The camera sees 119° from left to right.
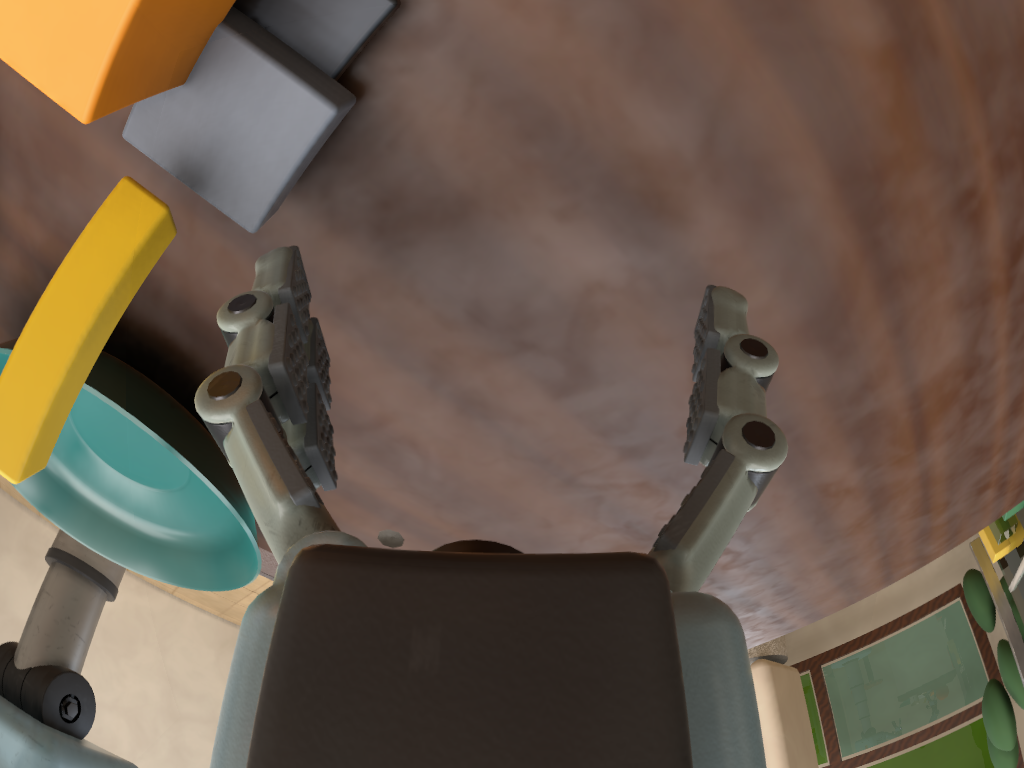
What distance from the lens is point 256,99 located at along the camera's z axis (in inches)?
4.12

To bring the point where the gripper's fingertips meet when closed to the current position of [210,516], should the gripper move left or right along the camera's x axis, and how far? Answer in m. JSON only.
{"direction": "left", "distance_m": 0.196}

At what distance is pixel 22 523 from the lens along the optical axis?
7.440 feet

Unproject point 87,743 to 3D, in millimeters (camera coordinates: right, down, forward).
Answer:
(-523, 443, 322)

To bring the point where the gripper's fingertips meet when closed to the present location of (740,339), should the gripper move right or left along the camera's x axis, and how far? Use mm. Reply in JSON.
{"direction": "right", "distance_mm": 60}

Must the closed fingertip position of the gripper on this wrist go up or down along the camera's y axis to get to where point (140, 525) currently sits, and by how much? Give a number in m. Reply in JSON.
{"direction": "down", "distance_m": 0.129}

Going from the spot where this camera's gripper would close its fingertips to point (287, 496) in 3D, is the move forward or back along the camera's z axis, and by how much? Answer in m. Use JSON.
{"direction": "back", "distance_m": 0.075}

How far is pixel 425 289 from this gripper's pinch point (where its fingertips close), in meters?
0.050

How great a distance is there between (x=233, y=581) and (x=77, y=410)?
5.89 inches

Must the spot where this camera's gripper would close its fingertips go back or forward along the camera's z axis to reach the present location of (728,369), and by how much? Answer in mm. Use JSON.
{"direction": "back", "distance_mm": 35}

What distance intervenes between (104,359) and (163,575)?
7.86 inches

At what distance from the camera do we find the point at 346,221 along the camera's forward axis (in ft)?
0.531

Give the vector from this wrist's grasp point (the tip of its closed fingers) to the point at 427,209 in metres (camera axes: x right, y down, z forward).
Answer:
(-0.027, -0.036, 0.016)

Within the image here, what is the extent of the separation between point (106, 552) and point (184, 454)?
208 millimetres

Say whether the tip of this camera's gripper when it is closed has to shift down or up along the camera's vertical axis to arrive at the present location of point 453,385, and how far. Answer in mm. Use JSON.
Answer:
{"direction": "down", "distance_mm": 24}

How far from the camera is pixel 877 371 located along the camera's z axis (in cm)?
20.7

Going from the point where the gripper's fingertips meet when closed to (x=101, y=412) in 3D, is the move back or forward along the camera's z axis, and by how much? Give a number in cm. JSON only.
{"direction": "forward", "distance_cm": 7.7}

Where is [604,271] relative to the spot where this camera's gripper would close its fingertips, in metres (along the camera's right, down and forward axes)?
(0.036, -0.018, 0.032)

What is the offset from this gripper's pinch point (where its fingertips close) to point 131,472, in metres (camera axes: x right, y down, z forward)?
(-0.255, 0.084, 0.115)

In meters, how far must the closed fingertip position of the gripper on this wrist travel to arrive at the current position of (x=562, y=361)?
0.067
